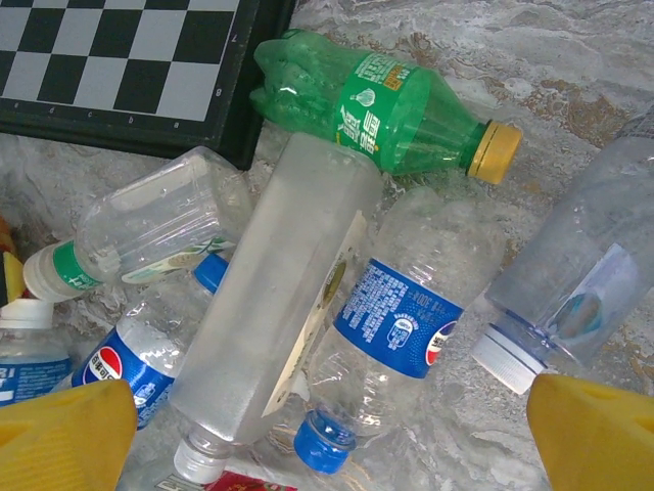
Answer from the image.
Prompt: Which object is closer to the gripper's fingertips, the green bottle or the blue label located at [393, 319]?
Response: the blue label

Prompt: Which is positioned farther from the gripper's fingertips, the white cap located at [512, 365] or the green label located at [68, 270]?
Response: the green label

